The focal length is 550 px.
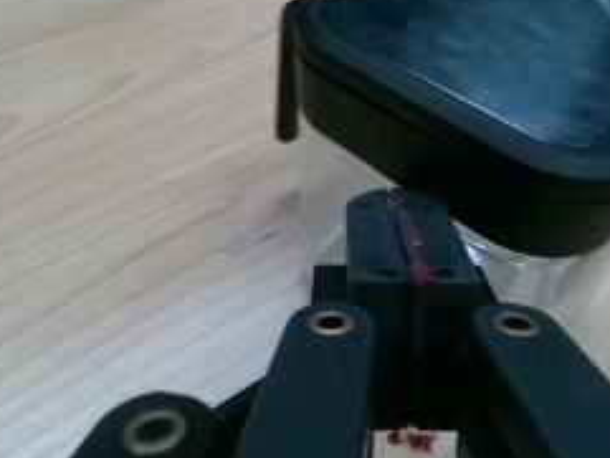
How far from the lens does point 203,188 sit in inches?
7.83

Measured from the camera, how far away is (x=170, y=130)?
0.221m

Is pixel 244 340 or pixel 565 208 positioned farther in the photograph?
pixel 244 340

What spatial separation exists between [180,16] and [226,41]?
35mm

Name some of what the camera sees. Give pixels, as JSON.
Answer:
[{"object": "black snap lid", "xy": [507, 41]}]

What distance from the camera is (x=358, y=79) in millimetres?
95

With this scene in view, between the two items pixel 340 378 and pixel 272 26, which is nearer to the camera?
pixel 340 378

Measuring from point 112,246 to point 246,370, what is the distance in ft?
0.209

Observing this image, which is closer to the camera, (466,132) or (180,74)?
(466,132)

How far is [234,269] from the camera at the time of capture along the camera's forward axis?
175mm

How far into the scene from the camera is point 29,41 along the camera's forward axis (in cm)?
26.4

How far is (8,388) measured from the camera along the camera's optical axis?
0.151 meters

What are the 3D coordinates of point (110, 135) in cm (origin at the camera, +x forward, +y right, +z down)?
(21.8, -7.6, -3.7)

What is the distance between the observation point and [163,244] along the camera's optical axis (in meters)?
0.183

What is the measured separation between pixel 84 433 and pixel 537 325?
11.8 cm

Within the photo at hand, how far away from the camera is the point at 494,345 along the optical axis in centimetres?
6.7

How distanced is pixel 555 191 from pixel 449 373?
0.032m

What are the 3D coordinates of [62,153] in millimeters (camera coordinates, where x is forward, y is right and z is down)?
(212, -91, -29)
